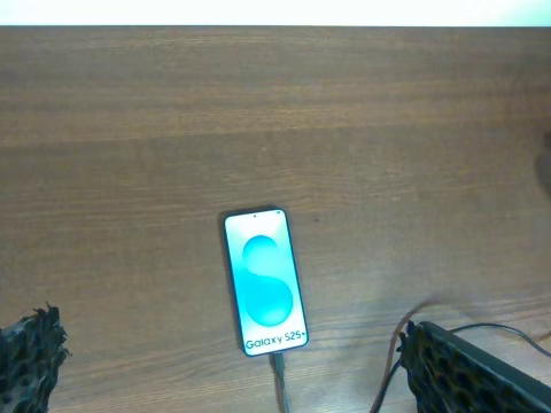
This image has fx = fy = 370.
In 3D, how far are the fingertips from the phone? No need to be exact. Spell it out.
Three hundred thirty-five millimetres

